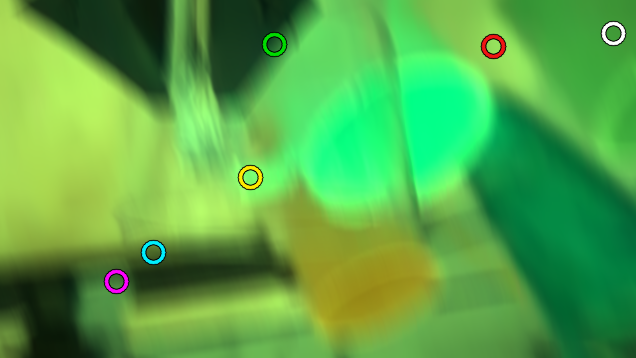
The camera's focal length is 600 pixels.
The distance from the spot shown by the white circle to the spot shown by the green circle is twenty centimetres.
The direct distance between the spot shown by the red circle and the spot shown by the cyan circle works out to forty-three centimetres.
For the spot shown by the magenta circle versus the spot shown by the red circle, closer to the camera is the spot shown by the red circle.
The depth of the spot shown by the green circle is eight centimetres.
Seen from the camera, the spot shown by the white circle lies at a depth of twenty-four centimetres.
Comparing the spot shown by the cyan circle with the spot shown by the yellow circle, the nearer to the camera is the spot shown by the yellow circle.
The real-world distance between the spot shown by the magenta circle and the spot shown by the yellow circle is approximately fifty-seven centimetres.
